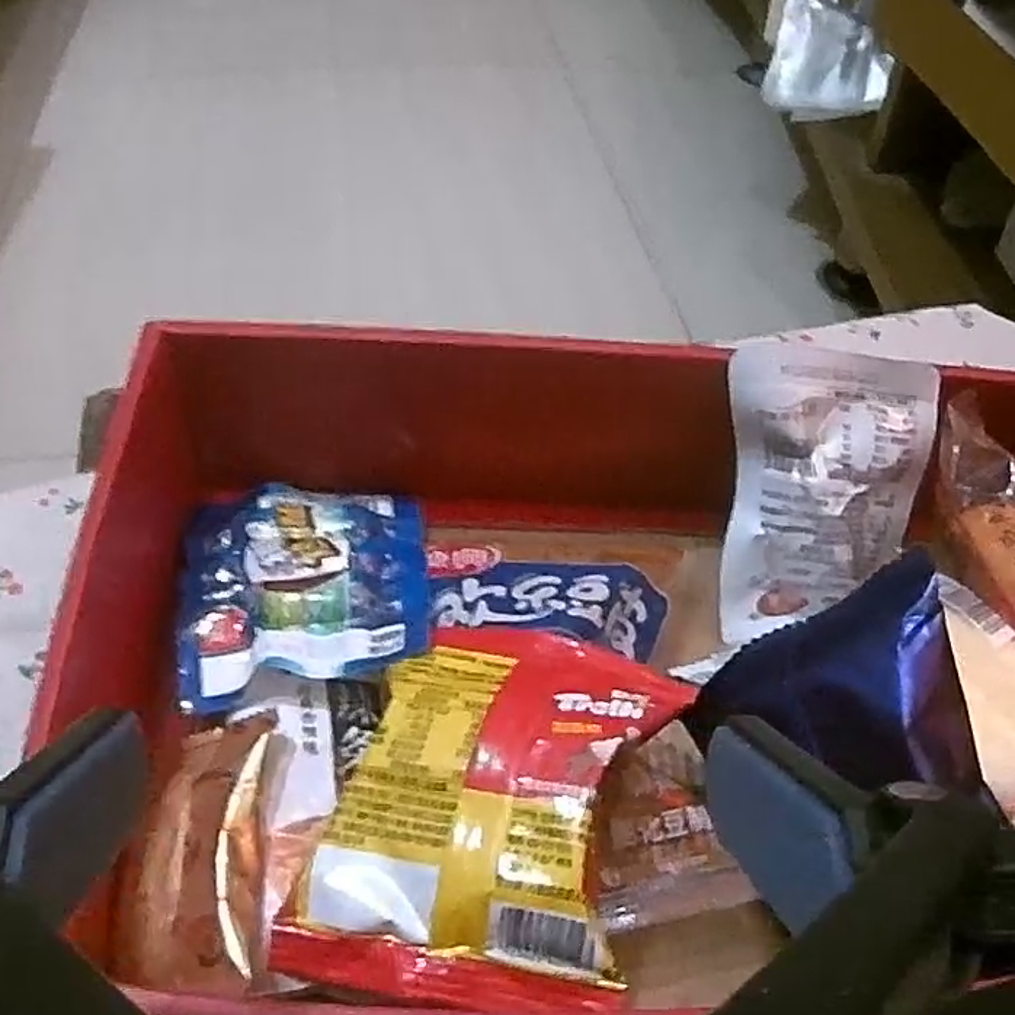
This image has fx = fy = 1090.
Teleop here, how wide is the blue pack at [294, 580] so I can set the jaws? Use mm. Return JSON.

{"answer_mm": 69}

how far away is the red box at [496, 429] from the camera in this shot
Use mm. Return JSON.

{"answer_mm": 318}

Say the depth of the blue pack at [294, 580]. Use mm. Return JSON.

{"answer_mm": 288}

